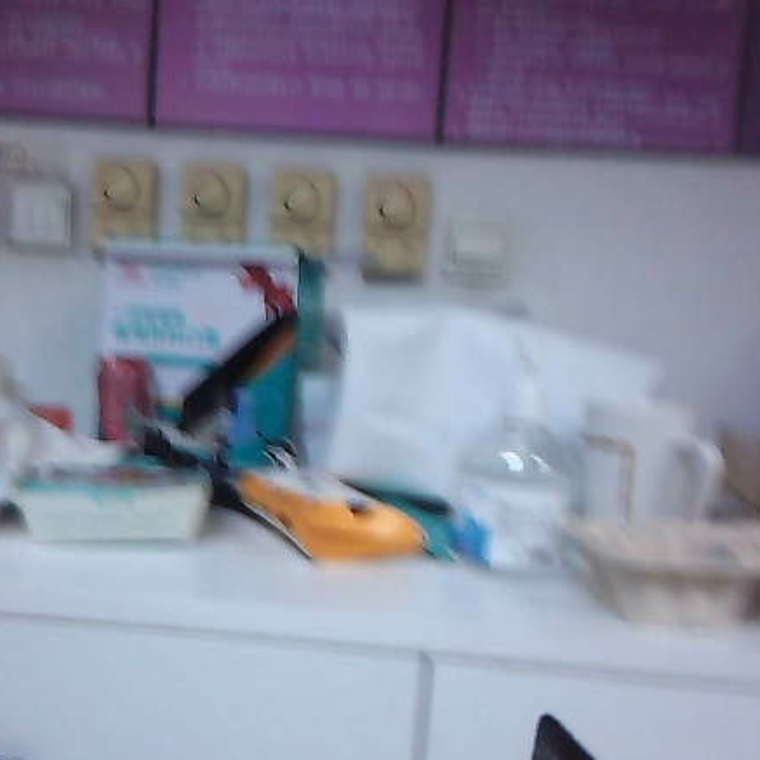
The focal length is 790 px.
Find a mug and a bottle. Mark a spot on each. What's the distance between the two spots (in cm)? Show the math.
Mug: pixel (649, 468), depth ≈ 57.4 cm
Bottle: pixel (517, 473), depth ≈ 53.8 cm
Offset in the image plane ≈ 10.4 cm
Depth offset = 57.4 - 53.8 = 3.6 cm
Straight-line distance = sqrt(offset in the image plane^2 + depth offset^2) = sqrt(10.4^2 + 3.6^2) = 11.0 cm
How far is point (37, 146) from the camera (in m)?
1.09
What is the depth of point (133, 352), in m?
0.93
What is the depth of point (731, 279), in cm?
105.8
